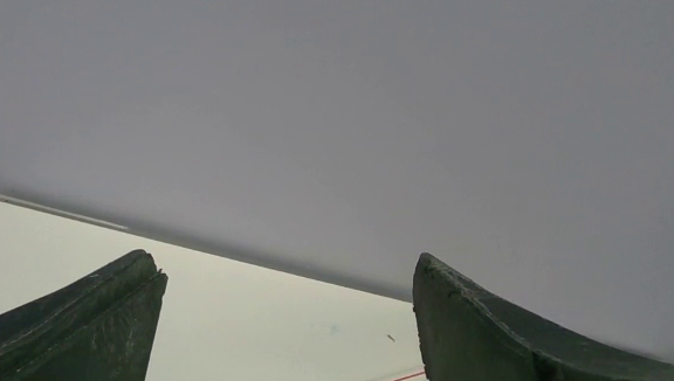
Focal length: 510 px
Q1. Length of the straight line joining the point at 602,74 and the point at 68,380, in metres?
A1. 0.560 metres.

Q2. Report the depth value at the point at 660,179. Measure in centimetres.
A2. 62.2 centimetres.

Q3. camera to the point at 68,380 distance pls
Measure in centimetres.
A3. 8.8 centimetres.

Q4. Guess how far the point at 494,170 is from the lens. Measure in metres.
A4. 0.599 metres.

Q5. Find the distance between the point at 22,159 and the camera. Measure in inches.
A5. 22.0 inches.

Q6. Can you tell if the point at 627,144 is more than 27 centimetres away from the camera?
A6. Yes.

